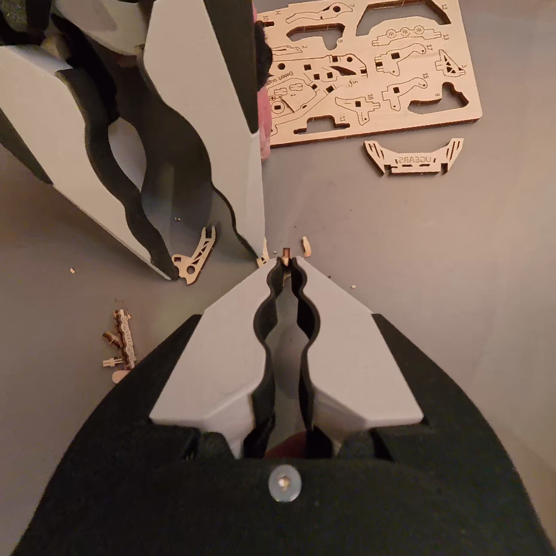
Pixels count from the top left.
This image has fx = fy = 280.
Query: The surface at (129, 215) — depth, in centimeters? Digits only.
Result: 12.7
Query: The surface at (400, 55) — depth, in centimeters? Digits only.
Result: 17.4
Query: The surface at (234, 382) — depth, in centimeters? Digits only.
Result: 7.1
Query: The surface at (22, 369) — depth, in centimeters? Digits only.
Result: 15.8
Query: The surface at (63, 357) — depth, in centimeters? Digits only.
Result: 15.8
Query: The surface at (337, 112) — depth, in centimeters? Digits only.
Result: 17.0
